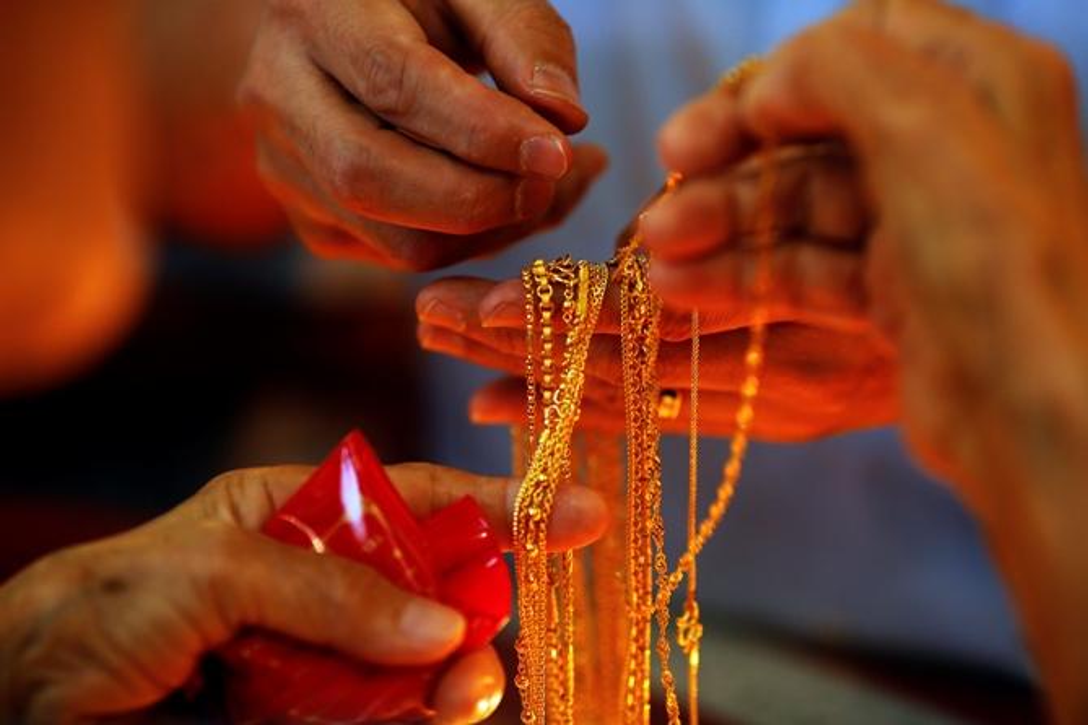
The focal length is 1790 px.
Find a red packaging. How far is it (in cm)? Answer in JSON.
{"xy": [394, 551], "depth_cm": 53.0}
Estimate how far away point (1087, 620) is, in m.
0.42
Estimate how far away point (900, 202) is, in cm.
44.4
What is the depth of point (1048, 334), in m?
0.42
